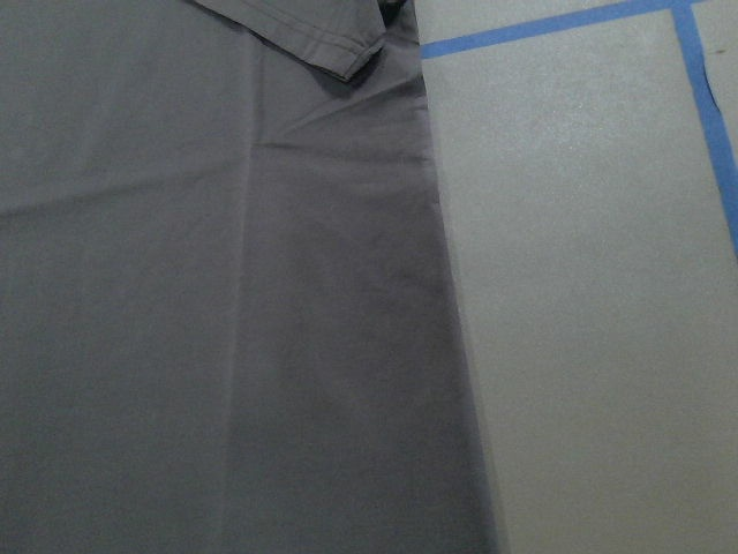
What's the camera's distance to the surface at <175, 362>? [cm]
28.9 cm.
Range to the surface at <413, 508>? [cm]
23.7 cm.
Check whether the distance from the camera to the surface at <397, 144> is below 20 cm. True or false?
False.
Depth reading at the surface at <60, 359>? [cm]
30.9 cm.
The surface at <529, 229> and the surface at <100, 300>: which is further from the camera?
The surface at <100, 300>.
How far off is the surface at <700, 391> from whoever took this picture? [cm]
22.4 cm.
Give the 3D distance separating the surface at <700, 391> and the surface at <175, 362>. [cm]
25.3 cm.
